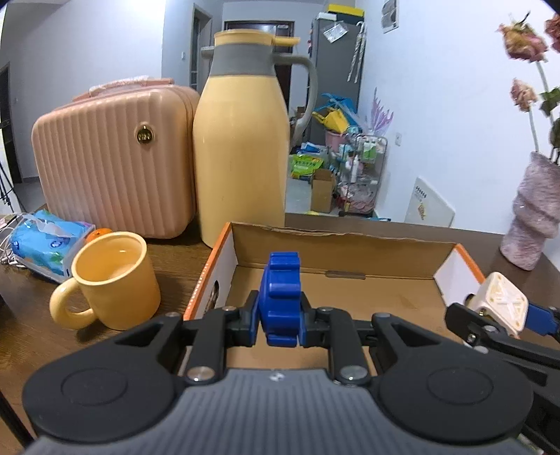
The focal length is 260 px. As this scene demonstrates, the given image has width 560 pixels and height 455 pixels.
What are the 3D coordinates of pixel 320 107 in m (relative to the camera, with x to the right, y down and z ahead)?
(0.432, -1.298, 2.461)

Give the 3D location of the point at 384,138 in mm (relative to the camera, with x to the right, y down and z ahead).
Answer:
(797, -715, 1767)

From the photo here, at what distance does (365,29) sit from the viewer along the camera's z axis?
2.05 m

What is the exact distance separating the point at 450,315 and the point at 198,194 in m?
0.34

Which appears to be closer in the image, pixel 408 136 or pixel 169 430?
pixel 169 430

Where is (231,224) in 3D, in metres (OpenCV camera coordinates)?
(-0.060, -0.011, 0.332)

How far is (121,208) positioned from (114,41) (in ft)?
9.12

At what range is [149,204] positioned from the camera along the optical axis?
1.157 ft

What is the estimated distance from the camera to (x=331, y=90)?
97.83 inches

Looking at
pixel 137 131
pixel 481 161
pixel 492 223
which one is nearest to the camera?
pixel 137 131

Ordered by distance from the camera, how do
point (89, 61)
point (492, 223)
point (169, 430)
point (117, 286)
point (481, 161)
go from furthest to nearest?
point (89, 61) > point (481, 161) > point (492, 223) > point (117, 286) > point (169, 430)

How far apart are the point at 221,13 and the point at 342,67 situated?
8.920 feet

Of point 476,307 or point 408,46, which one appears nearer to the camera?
point 476,307

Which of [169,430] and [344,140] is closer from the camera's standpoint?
[169,430]

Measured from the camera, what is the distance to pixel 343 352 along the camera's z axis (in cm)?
7.0

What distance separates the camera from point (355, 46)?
2193 millimetres

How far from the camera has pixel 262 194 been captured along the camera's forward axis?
0.36 metres

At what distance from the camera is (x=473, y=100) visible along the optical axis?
77.0 cm

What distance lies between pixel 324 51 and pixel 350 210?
69.13 inches

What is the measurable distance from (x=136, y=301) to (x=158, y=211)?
0.511 feet

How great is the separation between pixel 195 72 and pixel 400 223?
143.94 inches

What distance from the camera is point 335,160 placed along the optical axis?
2339 millimetres

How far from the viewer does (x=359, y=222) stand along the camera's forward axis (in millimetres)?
492
